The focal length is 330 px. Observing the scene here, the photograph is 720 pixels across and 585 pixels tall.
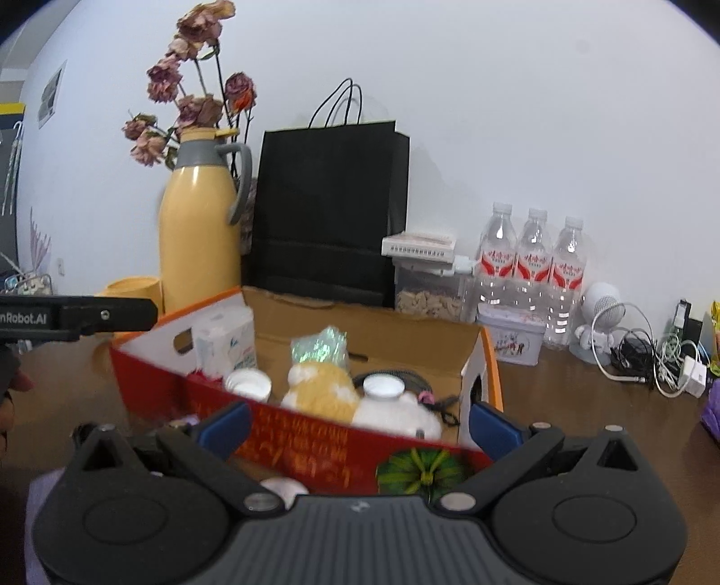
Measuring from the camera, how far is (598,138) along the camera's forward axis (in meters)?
0.410

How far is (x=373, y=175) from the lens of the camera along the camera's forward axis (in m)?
0.462

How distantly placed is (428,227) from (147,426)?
1.725 ft

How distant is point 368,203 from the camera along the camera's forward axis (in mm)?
478

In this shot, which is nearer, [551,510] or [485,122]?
[551,510]

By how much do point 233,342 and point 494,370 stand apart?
0.230 meters

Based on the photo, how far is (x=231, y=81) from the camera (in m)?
0.412

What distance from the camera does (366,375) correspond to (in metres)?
0.356

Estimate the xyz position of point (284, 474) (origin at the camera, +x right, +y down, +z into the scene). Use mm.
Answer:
(-55, 107, 218)

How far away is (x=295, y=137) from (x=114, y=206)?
815mm

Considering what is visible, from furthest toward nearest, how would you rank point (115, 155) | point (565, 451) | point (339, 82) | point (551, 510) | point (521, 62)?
point (115, 155) → point (339, 82) → point (521, 62) → point (565, 451) → point (551, 510)

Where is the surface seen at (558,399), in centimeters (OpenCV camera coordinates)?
(24.3, 9.2, 35.3)

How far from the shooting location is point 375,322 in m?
0.404

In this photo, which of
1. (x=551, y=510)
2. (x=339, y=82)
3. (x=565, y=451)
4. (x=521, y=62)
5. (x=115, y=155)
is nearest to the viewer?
(x=551, y=510)

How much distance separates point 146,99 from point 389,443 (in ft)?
3.761

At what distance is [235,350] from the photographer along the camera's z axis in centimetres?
29.5

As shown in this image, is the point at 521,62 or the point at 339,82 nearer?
the point at 521,62

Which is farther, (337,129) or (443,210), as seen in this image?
(443,210)

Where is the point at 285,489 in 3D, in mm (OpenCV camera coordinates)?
(-51, 111, 201)

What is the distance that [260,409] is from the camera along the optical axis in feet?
0.651

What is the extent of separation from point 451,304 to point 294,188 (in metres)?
0.319

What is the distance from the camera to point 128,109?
731 millimetres

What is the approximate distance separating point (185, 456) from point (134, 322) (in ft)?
0.417
